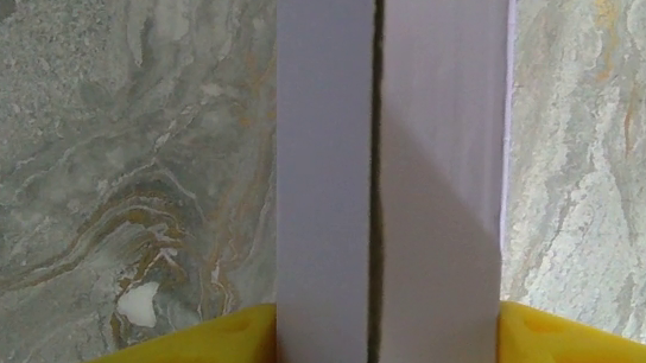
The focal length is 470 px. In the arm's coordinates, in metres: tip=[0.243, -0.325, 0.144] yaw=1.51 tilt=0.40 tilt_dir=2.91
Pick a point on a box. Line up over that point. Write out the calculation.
Box: at (443, 169)
Spot straight below the gripper: (384, 331)
Offset right in the image: about 0.009 m
Offset up in the image: about 0.034 m
Image right, in the arm's axes = (cos(yaw), sin(yaw)) = (cos(1.51), sin(1.51)) = (0.061, 0.998)
Image up, in the arm's axes = (-sin(yaw), cos(yaw)) = (-0.998, 0.061)
Move = offset right * image right + offset up * image up = 0.009 * (0.061, 0.998) + 0.034 * (-0.998, 0.061) = (-0.033, 0.011) m
Target = tip + move = (0.243, -0.325) + (-0.033, 0.011) = (0.210, -0.314) m
Length of the move = sqrt((-0.033)^2 + 0.011^2) = 0.035 m
Lined up to begin with (within 0.02 m)? 0.035 >= 0.02, so no
